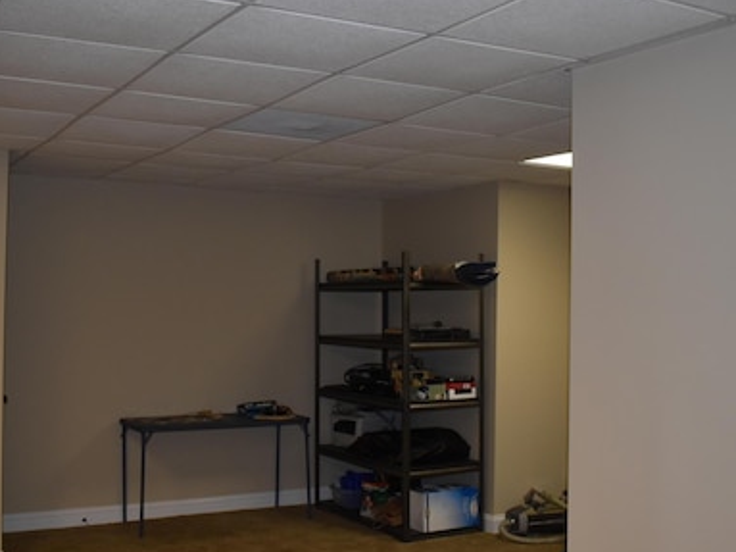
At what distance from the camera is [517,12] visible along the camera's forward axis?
273 cm

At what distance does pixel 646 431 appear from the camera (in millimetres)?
3069

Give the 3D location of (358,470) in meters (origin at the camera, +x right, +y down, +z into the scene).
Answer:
(-0.07, 1.44, 7.23)

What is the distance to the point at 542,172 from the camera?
19.3 feet

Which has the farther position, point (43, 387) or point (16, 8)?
point (43, 387)

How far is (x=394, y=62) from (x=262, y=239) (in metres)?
3.88

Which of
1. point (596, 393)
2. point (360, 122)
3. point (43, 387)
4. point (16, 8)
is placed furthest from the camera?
point (43, 387)

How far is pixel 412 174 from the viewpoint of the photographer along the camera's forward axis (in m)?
6.00

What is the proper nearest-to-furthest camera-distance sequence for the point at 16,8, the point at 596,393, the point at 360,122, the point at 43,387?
the point at 16,8, the point at 596,393, the point at 360,122, the point at 43,387

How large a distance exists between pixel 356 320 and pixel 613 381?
14.1 feet

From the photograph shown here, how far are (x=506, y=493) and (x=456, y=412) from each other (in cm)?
65

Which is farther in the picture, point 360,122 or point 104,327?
point 104,327

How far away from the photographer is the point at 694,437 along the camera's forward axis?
2908 mm

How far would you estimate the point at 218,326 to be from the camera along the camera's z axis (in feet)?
22.7

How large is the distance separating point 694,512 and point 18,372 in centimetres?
461

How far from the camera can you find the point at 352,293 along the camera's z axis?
7.37 m

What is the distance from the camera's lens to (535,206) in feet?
21.2

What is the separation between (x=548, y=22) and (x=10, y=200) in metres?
4.42

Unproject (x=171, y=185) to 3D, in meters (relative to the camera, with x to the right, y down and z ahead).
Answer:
(-1.36, -0.63, 6.74)

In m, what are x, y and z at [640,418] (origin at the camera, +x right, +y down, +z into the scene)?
(0.86, 0.45, 3.09)

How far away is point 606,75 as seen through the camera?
128 inches

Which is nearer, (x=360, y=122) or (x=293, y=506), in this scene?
(x=360, y=122)

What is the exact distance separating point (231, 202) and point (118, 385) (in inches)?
59.3
